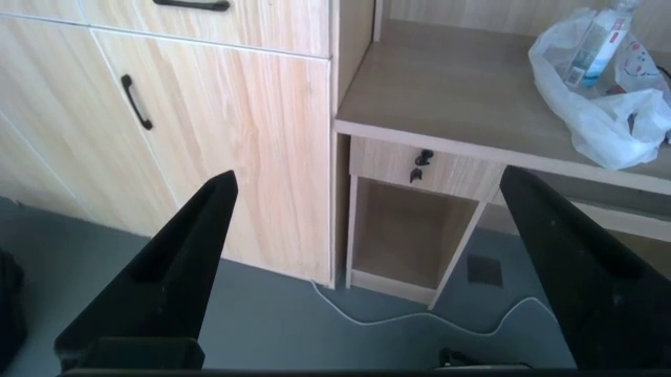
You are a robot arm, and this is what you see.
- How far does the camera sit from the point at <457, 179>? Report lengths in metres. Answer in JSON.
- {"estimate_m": 0.657}
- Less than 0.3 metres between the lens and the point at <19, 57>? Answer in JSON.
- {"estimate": false}
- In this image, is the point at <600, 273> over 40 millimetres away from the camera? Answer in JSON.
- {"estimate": true}
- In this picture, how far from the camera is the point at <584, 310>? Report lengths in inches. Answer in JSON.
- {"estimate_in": 3.4}
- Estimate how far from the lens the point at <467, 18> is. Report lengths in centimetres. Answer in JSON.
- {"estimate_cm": 83.2}
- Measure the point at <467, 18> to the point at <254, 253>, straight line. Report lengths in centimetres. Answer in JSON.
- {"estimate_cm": 85.0}
